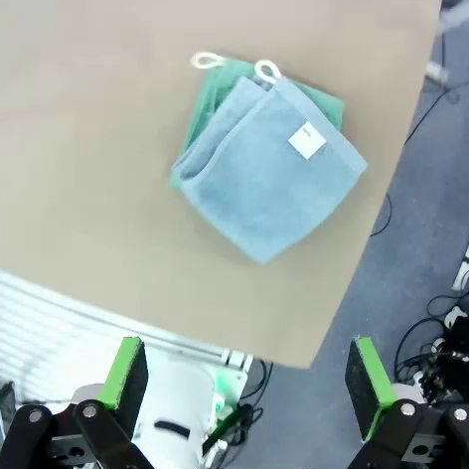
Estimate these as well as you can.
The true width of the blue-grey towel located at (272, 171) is 18 centimetres.
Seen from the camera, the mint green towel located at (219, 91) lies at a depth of 40 centimetres.
